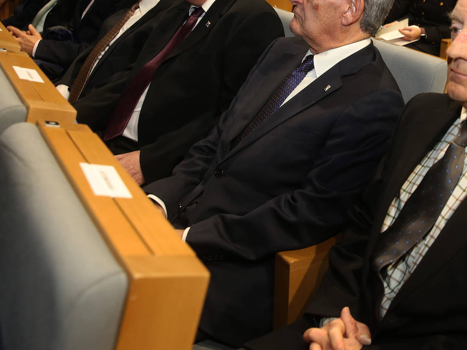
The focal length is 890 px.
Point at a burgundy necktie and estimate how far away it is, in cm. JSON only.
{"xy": [146, 80], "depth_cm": 224.1}
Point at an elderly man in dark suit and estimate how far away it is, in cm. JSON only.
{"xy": [289, 142], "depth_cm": 179.5}
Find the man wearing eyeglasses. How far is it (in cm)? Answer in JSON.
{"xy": [187, 57], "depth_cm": 221.4}
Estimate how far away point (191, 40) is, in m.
2.23
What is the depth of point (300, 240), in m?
1.74
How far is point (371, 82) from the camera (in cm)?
181.3
